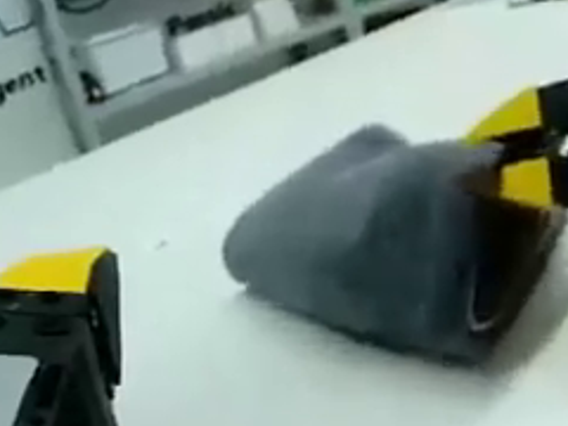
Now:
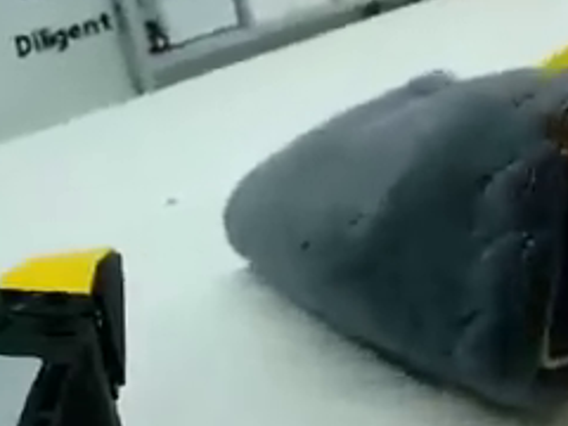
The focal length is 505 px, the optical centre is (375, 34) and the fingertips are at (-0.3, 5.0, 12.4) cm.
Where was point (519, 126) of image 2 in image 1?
[457, 179]
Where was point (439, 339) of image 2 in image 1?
[399, 319]
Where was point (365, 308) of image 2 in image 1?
[346, 305]
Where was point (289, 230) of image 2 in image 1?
[288, 257]
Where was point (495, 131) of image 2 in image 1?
[442, 183]
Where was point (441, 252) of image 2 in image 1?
[409, 260]
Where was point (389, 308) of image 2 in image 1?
[363, 302]
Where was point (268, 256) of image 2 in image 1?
[268, 278]
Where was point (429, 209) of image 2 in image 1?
[401, 235]
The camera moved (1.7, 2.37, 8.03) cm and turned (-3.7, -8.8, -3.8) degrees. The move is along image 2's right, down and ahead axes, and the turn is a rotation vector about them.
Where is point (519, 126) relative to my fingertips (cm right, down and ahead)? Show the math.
In image 1: (457, 179)
Lens distortion: too large to triangulate
Depth by eye ≈ 13.0 cm
Right of the camera ≈ 3.9 cm
Down from the camera ≈ 2.5 cm
From the fingertips = (right, down, depth) - fingertips = (3.9, 2.5, 13.0) - (-0.3, 5.0, 12.4) = (4.2, -2.5, 0.6) cm
Is that point where the fingertips would close? no
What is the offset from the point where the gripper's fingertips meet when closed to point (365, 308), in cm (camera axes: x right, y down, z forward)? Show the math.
In image 1: (346, 305)
Lens distortion: too large to triangulate
Depth by eye ≈ 15.7 cm
Right of the camera ≈ -0.3 cm
Down from the camera ≈ 9.5 cm
From the fingertips = (right, down, depth) - fingertips = (-0.3, 9.5, 15.7) - (-0.3, 5.0, 12.4) = (0.0, 4.5, 3.3) cm
Is that point where the fingertips would close? no
